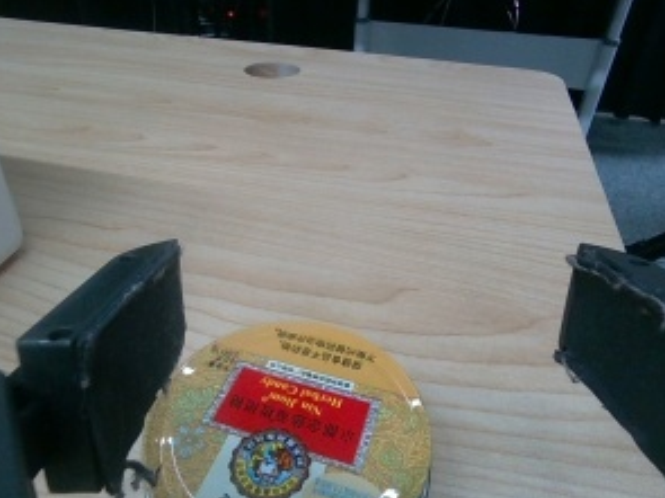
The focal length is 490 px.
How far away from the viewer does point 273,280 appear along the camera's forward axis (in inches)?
7.89

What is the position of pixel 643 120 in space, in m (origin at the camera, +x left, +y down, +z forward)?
(-1.328, -0.550, 2.101)

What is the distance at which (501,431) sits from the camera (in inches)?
5.83

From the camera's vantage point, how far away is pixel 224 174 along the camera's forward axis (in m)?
0.272

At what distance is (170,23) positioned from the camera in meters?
1.970

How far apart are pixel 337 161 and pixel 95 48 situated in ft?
1.057

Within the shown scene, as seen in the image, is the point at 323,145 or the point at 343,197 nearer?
the point at 343,197

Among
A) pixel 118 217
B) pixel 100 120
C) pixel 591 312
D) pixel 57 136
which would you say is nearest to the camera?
pixel 591 312

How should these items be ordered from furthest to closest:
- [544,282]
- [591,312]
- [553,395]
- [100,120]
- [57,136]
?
[100,120], [57,136], [544,282], [553,395], [591,312]

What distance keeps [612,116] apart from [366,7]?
48.98 inches

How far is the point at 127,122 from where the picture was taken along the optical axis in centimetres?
32.4

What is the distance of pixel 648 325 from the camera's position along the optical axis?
0.074 m

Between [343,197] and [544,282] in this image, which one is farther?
[343,197]

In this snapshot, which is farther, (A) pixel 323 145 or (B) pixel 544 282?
(A) pixel 323 145

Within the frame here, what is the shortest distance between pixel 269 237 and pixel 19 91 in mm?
277

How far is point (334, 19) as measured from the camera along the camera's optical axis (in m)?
2.019

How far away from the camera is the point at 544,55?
1.455 metres

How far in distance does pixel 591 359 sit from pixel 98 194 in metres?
0.237

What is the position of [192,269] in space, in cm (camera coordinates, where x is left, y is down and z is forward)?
(5.9, 0.8, 20.4)

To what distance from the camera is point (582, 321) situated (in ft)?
0.290

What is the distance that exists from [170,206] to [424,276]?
129 mm

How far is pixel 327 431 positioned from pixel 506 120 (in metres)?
0.302

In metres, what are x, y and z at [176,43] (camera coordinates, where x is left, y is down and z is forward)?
(0.158, -0.208, 0.491)
